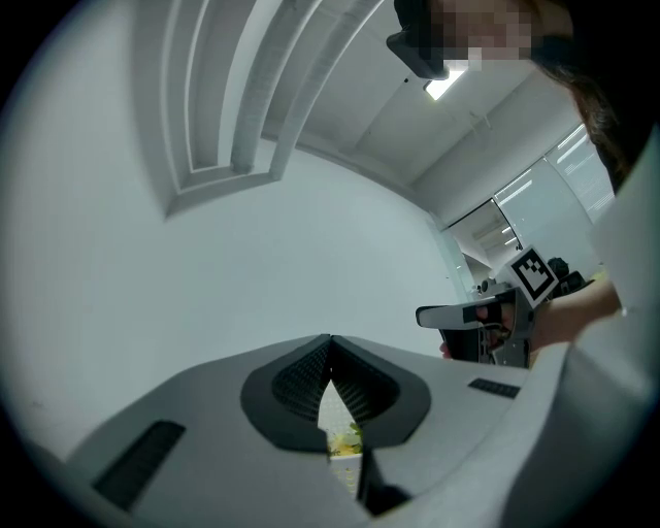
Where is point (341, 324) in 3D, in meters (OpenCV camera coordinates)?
(0.054, 0.292, 0.688)

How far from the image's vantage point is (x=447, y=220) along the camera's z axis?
219.8cm

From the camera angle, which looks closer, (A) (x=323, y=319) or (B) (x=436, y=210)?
(A) (x=323, y=319)

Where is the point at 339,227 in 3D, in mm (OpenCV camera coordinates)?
(60, -215, 964)

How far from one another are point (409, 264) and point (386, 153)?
6.558 feet

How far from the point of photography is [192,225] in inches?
21.16

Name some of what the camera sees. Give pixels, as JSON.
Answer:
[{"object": "flowers", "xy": [344, 441]}]

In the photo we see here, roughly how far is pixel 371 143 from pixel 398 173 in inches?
32.22

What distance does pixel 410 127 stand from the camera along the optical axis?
5.523 ft

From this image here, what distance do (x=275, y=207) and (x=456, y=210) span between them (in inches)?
104.97

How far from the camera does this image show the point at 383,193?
1.547 metres

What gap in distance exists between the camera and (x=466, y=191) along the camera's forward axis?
180.7 centimetres

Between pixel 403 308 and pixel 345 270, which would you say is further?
pixel 403 308

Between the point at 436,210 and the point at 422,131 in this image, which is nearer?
the point at 422,131

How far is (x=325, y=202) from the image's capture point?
100.6 cm

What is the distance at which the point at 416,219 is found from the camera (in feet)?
5.601

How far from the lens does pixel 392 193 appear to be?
1.683 metres

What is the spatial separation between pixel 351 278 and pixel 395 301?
1.155 feet
